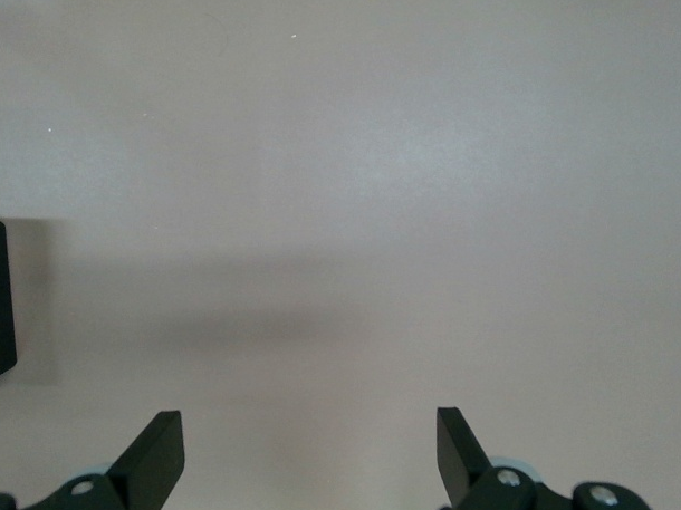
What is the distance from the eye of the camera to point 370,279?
61.6 centimetres

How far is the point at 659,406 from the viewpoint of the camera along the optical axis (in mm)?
626

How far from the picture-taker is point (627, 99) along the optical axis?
571 millimetres

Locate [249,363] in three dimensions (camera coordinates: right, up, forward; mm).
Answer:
(-135, -161, 639)

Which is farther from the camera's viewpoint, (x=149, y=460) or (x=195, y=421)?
(x=195, y=421)

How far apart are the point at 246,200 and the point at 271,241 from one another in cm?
6.8

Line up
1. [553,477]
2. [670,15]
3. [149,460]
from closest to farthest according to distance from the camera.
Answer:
[149,460] → [670,15] → [553,477]

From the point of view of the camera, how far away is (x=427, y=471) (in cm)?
65.4

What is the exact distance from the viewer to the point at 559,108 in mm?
576

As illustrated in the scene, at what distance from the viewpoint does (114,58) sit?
58.6cm

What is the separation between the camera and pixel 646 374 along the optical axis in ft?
2.035

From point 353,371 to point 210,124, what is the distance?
0.405 metres

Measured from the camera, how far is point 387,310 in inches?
24.46

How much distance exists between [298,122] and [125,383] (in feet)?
1.534

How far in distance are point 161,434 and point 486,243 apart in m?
0.541

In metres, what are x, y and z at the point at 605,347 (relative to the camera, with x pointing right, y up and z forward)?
(0.382, -0.134, 0.617)

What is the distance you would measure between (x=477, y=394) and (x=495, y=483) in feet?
1.890

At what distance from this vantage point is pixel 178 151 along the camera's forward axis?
600mm

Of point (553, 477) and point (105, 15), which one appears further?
point (553, 477)

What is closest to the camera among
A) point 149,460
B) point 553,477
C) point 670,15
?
point 149,460

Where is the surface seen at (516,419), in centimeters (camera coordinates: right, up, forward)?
(26.1, -24.4, 63.6)

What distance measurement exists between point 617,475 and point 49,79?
3.292ft
